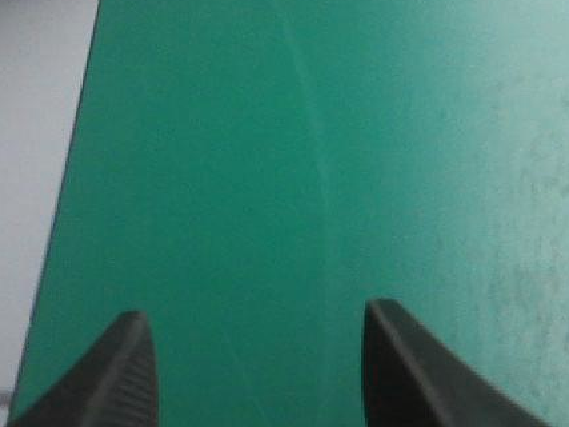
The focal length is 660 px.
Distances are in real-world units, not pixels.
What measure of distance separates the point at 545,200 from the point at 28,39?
198.3cm

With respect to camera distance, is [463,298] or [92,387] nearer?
[92,387]

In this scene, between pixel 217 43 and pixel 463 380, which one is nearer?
pixel 463 380

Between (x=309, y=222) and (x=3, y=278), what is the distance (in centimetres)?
153.2

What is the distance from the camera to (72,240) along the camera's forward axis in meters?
0.451

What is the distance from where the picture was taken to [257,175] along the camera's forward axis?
427 millimetres

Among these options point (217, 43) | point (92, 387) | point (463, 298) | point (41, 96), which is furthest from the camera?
point (41, 96)

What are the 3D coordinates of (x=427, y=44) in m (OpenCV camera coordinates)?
(0.091, -0.108, 0.423)

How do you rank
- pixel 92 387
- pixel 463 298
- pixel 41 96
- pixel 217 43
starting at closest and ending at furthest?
pixel 92 387
pixel 463 298
pixel 217 43
pixel 41 96

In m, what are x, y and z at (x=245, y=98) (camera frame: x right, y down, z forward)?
(-0.027, -0.080, 0.451)

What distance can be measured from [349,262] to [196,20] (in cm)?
22.7

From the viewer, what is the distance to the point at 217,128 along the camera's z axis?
1.472ft

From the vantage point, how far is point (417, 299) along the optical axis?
1.213 feet

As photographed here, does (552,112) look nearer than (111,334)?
No

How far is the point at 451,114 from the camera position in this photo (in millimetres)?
402

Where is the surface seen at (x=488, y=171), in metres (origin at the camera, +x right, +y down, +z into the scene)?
(0.115, -0.024, 0.383)

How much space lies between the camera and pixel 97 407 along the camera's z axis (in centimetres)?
8.6

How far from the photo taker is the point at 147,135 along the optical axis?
0.466 m

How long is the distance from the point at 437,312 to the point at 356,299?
4.5 centimetres

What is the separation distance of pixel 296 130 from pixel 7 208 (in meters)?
1.575

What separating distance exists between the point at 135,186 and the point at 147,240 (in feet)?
0.143

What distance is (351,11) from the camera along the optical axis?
45.1 centimetres

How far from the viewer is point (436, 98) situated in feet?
1.339
